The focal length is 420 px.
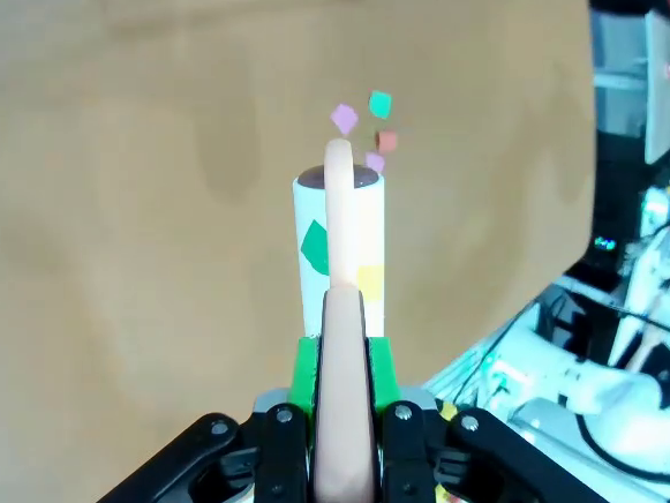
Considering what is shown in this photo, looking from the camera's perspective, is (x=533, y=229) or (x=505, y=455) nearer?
(x=505, y=455)

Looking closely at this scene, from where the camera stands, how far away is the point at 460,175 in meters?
0.500

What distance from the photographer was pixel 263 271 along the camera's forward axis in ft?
1.236

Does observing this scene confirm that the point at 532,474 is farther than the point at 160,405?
No

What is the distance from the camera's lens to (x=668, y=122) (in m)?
1.399

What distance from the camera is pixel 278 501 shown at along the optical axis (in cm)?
7.8

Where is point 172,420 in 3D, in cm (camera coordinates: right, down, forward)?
(-15.6, 16.2, 35.9)

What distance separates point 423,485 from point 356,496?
0.017 metres

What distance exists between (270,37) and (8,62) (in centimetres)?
21.2

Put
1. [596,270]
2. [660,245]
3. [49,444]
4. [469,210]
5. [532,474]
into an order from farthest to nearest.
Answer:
[596,270], [660,245], [469,210], [49,444], [532,474]

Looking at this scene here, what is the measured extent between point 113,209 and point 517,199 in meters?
0.542

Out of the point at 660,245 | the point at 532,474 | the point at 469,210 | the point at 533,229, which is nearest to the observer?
the point at 532,474

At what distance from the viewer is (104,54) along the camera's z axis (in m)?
0.249

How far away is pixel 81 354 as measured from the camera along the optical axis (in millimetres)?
296

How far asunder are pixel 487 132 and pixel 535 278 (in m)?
0.328

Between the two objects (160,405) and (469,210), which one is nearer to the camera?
(160,405)

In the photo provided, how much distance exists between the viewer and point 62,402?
0.291 m

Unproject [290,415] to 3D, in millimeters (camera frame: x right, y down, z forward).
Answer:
(-12, 42, 102)

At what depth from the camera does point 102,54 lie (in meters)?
0.249

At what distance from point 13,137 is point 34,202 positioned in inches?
2.00

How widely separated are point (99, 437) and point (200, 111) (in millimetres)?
303

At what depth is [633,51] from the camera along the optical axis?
2875mm

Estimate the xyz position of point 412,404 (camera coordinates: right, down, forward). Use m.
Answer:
(0.020, 0.040, 0.103)
